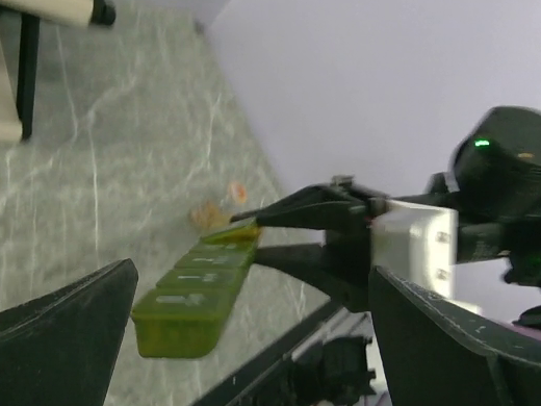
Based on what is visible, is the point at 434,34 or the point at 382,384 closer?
the point at 382,384

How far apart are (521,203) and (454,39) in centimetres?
53.9

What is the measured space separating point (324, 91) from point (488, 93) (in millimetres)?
303

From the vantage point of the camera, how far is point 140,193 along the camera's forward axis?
0.606 m

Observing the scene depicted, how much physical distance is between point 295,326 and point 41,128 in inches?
19.63

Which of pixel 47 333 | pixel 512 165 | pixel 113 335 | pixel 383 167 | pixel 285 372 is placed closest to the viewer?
pixel 47 333

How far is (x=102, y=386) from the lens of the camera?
11.9cm

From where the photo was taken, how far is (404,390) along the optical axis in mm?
107

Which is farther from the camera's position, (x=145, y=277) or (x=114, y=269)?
(x=145, y=277)

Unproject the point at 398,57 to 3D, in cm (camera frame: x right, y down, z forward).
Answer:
(23.3, -26.3, 75.2)

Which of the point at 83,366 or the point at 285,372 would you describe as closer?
the point at 83,366

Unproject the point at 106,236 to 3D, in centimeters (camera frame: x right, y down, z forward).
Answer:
(-21.5, 4.5, 53.1)

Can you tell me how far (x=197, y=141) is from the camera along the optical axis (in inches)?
29.78

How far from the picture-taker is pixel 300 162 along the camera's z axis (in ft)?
2.951

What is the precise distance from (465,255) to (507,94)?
49.5 cm

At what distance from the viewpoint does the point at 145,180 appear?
0.622 m

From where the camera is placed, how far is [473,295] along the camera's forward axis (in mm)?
743

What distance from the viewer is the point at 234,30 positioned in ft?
3.092

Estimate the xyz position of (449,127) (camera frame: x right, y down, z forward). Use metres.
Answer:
(0.315, -0.132, 0.721)

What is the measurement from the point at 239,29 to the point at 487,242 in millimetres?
799

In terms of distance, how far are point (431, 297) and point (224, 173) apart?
0.677 metres

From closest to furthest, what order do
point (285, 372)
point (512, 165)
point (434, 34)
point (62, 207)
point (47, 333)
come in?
1. point (47, 333)
2. point (512, 165)
3. point (62, 207)
4. point (285, 372)
5. point (434, 34)

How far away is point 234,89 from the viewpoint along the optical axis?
966 mm
